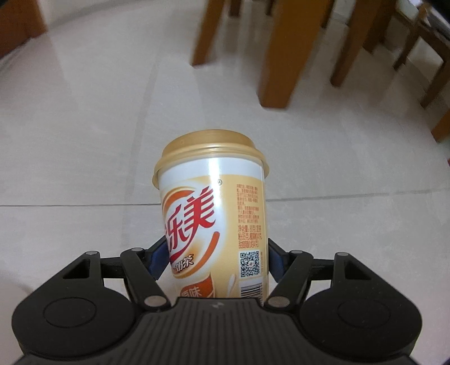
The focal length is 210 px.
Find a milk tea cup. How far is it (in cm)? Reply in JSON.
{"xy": [214, 202], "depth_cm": 10.6}
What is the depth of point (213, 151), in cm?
10.7
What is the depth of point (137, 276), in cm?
7.2
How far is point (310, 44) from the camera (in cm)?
27.0
